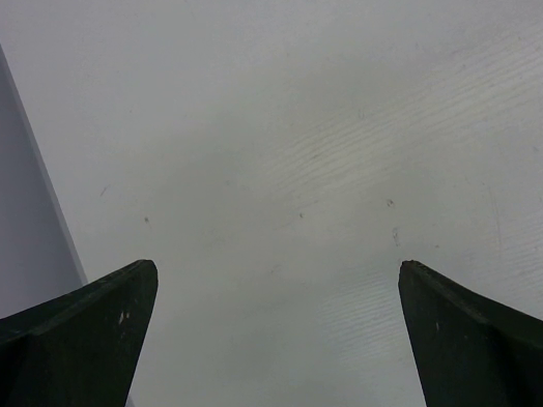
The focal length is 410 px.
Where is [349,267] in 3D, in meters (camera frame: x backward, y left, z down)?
(-0.271, -0.053, 0.044)

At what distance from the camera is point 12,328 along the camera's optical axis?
0.279 feet

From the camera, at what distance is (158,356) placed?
1.092 ft

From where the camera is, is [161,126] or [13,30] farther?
[13,30]

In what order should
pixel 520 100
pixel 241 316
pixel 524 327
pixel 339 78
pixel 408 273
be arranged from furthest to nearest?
1. pixel 241 316
2. pixel 339 78
3. pixel 520 100
4. pixel 408 273
5. pixel 524 327

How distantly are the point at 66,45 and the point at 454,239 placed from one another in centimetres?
34.5

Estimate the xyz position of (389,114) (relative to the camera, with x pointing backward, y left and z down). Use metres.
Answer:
(-0.258, -0.075, -0.057)

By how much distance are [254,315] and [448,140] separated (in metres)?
0.180

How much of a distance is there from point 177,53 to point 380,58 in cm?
15.3

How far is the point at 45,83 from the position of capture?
36.6 centimetres

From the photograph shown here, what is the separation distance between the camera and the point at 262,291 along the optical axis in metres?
0.295

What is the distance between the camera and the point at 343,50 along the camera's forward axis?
0.880ft

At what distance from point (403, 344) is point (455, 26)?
0.202 metres

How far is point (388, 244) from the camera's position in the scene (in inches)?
10.26

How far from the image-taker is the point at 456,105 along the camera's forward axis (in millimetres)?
243

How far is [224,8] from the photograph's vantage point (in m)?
0.300

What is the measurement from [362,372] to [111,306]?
207 millimetres

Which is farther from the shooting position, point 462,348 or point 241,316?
point 241,316

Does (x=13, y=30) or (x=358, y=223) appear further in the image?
(x=13, y=30)

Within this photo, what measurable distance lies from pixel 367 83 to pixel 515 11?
0.091 metres

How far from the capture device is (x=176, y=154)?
0.319 metres

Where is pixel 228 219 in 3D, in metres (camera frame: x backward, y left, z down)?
(-0.304, 0.032, 0.012)

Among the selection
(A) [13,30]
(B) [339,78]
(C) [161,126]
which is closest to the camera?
(B) [339,78]
